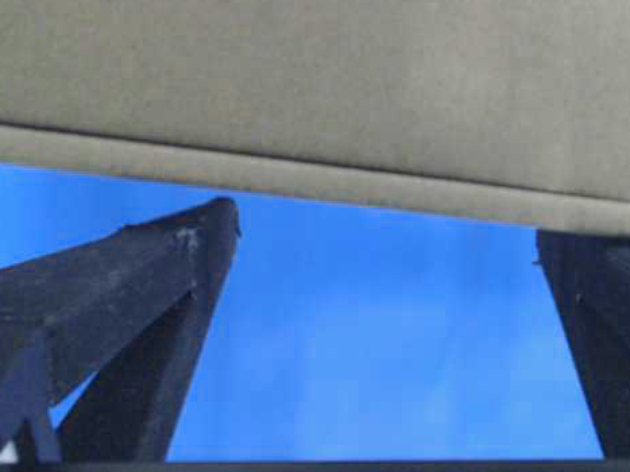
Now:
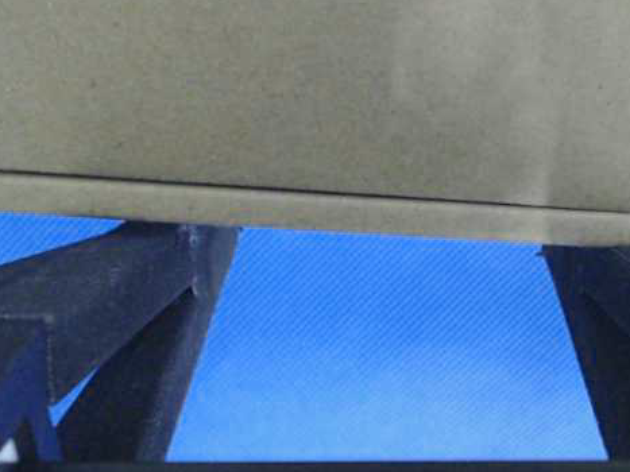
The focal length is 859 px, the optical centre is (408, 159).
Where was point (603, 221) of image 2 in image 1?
moved
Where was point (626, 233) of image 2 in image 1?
moved
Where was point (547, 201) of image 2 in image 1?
moved
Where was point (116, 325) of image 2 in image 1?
on the gripper
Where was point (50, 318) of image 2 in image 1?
on the gripper
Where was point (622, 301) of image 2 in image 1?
on the gripper
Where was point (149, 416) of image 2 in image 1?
on the gripper
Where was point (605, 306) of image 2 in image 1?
on the gripper
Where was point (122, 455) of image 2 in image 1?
on the gripper
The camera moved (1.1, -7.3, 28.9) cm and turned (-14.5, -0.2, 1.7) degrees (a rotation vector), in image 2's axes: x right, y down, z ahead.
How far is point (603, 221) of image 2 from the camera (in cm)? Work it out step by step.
Same point in image 1: it moved, so can't triangulate
Estimated depth: about 12.2 cm
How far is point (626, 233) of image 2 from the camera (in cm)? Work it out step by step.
Same point in image 1: it moved, so can't triangulate
Estimated depth: about 12.3 cm
